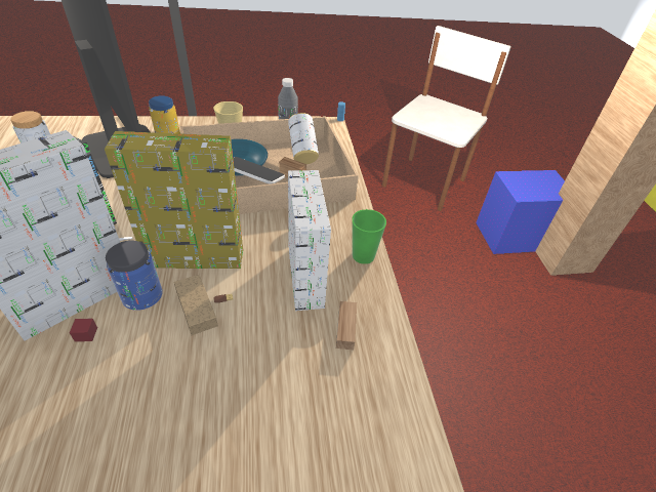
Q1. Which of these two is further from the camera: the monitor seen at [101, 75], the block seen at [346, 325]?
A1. The monitor

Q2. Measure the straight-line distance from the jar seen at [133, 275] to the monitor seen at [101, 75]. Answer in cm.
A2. 55.7cm

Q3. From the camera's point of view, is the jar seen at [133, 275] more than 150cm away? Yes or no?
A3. No

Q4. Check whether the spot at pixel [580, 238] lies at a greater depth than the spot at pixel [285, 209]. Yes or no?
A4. Yes

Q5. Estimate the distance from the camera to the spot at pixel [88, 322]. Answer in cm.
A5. 77.9cm

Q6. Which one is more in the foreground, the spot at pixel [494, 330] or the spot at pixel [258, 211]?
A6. The spot at pixel [258, 211]

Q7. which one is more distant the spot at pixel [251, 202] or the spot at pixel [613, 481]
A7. The spot at pixel [613, 481]

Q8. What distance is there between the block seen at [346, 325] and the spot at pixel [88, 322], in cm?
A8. 45.0cm

